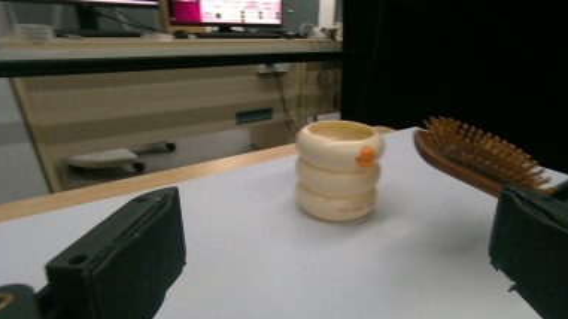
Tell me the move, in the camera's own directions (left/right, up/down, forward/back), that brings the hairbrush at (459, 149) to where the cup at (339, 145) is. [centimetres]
Left by 10.8 centimetres, up by 0.8 centimetres and forward by 3.8 centimetres.
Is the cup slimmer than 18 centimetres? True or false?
True.
